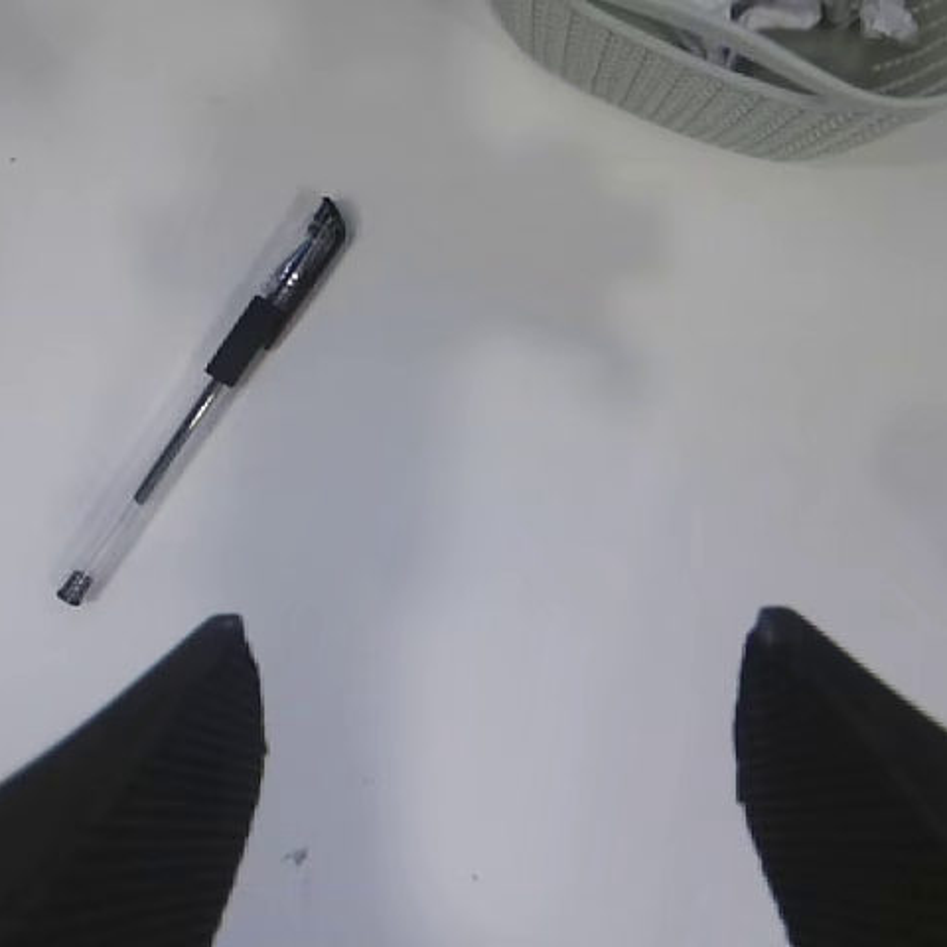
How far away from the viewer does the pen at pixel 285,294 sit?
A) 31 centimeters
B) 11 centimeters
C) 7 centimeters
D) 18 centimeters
A

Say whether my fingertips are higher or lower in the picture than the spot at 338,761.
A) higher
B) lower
A

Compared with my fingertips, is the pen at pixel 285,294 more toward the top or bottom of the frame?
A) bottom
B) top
B

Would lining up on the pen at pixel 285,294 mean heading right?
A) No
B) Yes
A

